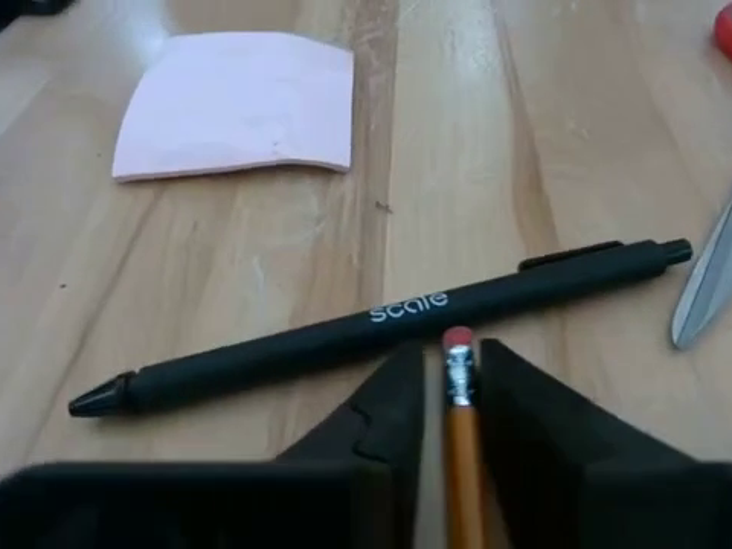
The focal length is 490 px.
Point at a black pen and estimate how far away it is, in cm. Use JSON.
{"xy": [558, 276], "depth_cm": 11.9}
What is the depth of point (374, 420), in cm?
6.8
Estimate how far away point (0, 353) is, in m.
0.123
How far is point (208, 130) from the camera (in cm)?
16.1
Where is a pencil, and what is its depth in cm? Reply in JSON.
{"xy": [464, 464], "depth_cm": 8.9}
